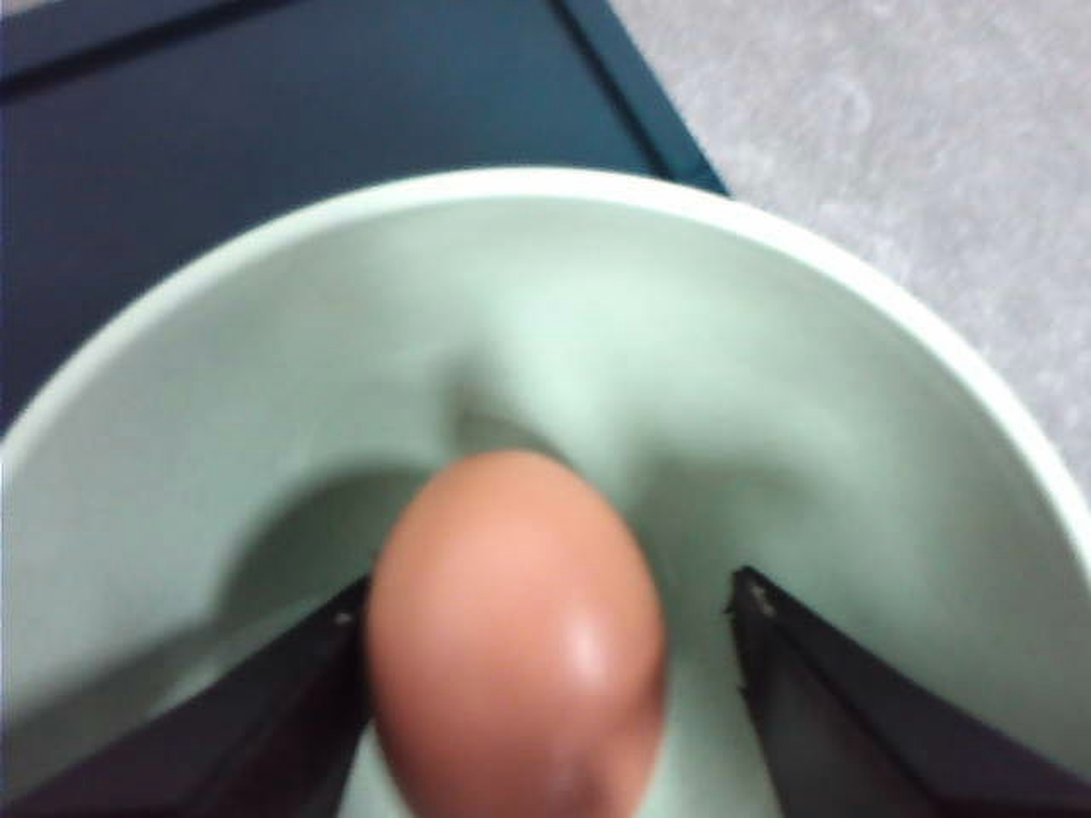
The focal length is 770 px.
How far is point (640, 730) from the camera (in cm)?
10.3
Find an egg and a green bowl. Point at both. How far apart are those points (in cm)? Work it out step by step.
Egg: pixel (517, 634), depth ~ 9.8 cm
Green bowl: pixel (778, 416), depth ~ 12.5 cm
Offset across the image ~ 4.9 cm
Depth offset = 12.5 - 9.8 = 2.7 cm
Total distance = sqrt(offset across the image**2 + depth offset**2) = sqrt(4.9**2 + 2.7**2) = 5.6 cm
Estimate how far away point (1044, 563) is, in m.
0.101
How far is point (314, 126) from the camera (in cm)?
15.7
